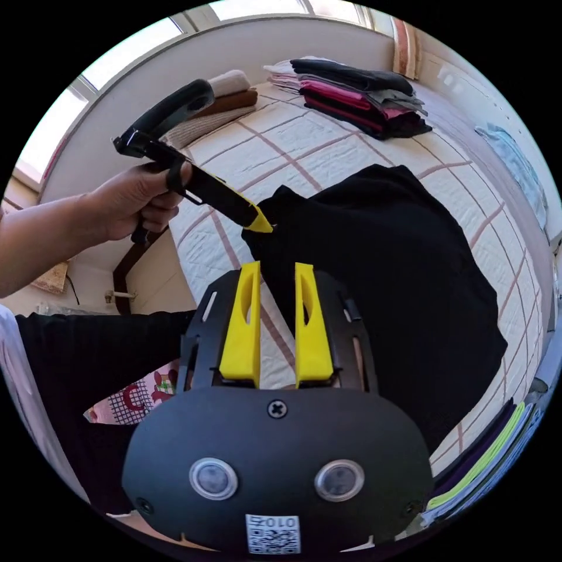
Operator: Give the 3D distance separating point (401,399) and point (174,268). Use a full sentence.
Robot: From point (401,399) to point (174,268) it is 1.286 m.
Operator: Give the 3D distance separating point (298,219) and point (181,239). Use a full sentence.
Robot: From point (298,219) to point (181,239) it is 0.241 m.
Operator: Give the 3D distance separating point (329,341) and point (397,254). Use a full sentence.
Robot: From point (329,341) to point (397,254) it is 0.198 m.
Operator: Work out how far point (174,268) is from the camera's viewpoint. Use a full sentence.
Robot: In this image, the depth of point (174,268) is roughly 1.007 m.
Operator: what is distance of point (291,260) to the camera
Use a full sentence.
Robot: In this image, the depth of point (291,260) is roughly 0.218 m.
